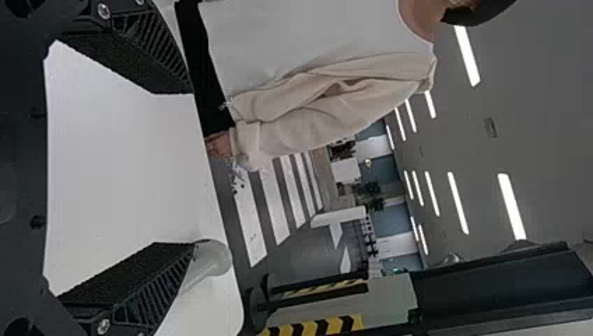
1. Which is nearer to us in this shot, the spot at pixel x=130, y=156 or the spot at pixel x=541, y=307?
The spot at pixel x=130, y=156.
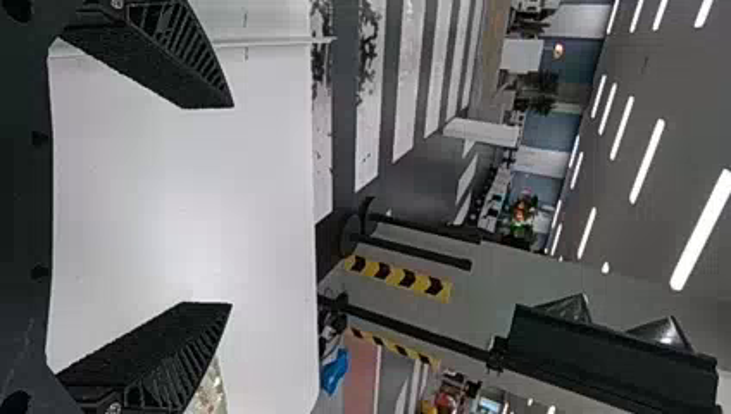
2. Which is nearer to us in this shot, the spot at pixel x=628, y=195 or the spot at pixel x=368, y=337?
The spot at pixel x=368, y=337.
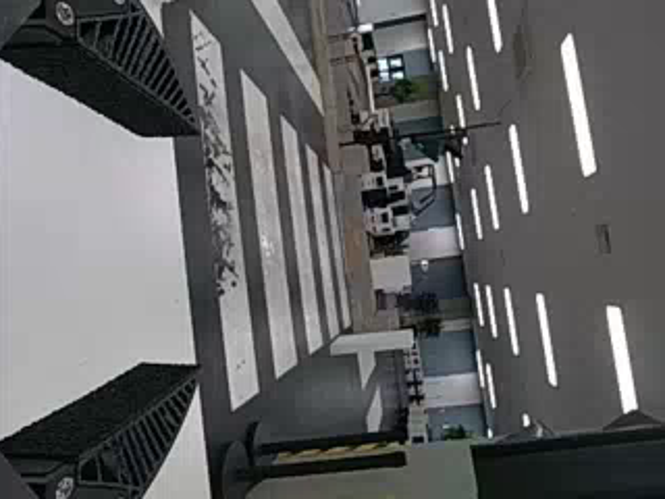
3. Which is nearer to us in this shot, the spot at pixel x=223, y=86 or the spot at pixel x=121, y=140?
The spot at pixel x=121, y=140.
